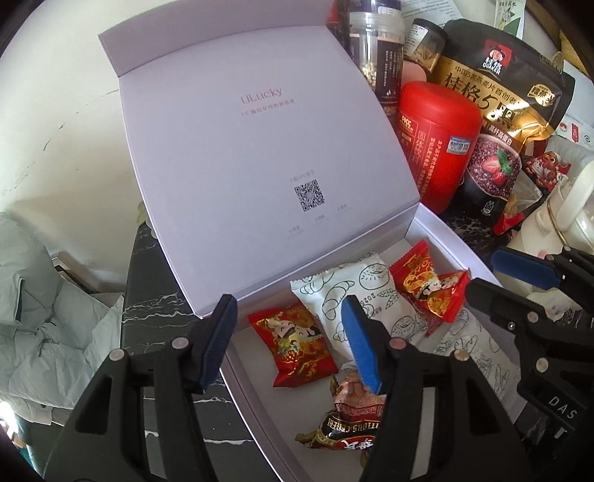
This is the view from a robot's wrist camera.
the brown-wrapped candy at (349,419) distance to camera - 4.0 inches
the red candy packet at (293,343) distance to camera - 6.2 inches
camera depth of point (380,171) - 7.2 inches
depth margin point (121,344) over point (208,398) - 1.2 inches
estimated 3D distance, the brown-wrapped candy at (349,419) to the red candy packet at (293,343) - 2.8 inches
